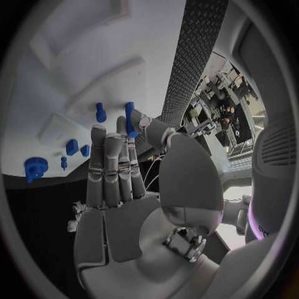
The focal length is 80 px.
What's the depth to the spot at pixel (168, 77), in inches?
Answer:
~4.8 in.
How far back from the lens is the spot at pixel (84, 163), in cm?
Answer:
~23.5 cm.
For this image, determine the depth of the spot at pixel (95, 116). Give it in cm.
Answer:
~10.8 cm.
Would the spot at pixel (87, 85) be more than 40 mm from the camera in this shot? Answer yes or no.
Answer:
Yes.
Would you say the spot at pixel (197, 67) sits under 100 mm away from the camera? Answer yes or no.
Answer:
No.
